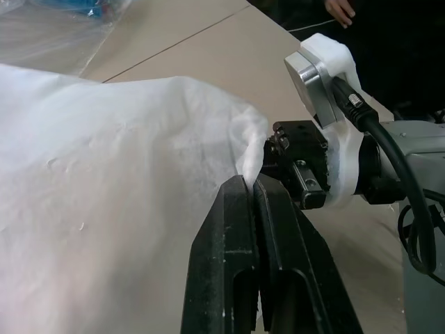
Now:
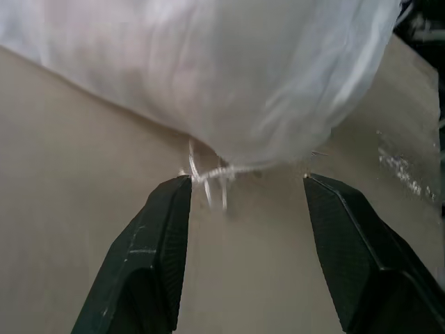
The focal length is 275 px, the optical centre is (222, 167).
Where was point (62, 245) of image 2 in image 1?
out of view
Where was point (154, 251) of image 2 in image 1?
on the gripper
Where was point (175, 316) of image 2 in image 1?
on the gripper
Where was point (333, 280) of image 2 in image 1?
on the gripper
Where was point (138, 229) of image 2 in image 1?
on the gripper
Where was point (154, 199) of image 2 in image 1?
on the gripper
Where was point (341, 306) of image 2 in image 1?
on the gripper
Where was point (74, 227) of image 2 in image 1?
out of view
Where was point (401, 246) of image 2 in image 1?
on the gripper
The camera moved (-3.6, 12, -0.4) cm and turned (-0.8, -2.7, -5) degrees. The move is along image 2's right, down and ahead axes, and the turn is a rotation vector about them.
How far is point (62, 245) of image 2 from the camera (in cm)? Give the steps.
In image 1: out of view, so can't triangulate
Depth by eye: about 11.3 cm
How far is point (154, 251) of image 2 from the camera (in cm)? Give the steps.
In image 1: it moves with the camera, so can't triangulate
Depth by eye: about 6.1 cm
